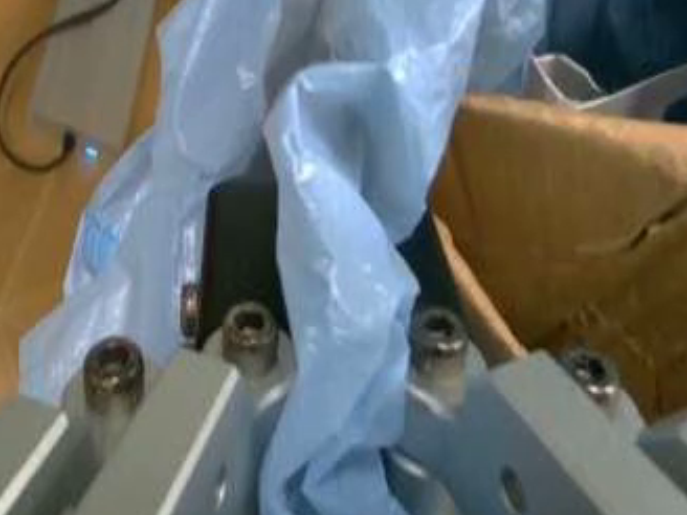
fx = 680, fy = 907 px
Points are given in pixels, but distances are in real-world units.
Tell me the distance between the point at (36, 139) and the point at (74, 55).
Answer:
10.3 cm
Distance between the point at (147, 40) and the point at (51, 17) please
Answer:
14.2 cm
What's the camera's distance to the point at (21, 202)?
Answer:
84.5 cm
How far does the point at (112, 114) lie from the point of view of this shot?
Answer:
89.8 cm
Please report the distance between the lens and the point at (51, 17).
Answer:
92.1 cm
